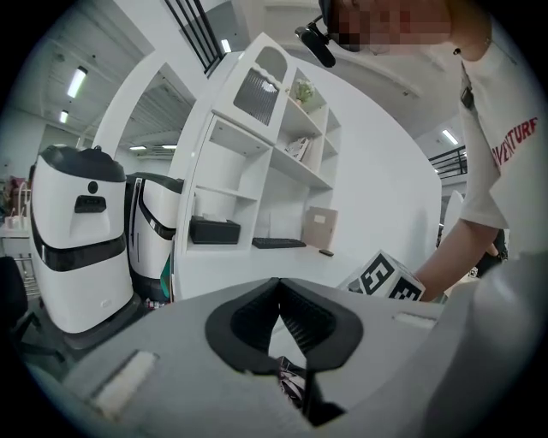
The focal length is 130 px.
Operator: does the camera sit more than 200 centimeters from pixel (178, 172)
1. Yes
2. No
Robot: 2
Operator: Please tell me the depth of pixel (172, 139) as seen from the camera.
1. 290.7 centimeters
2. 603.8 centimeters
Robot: 1
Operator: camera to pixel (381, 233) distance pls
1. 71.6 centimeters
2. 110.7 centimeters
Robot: 1
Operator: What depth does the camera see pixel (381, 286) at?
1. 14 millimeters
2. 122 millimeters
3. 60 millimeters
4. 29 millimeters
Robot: 2
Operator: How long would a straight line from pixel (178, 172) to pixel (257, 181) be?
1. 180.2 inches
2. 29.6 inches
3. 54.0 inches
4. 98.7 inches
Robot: 3
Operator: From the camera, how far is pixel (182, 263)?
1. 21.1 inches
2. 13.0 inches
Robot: 2
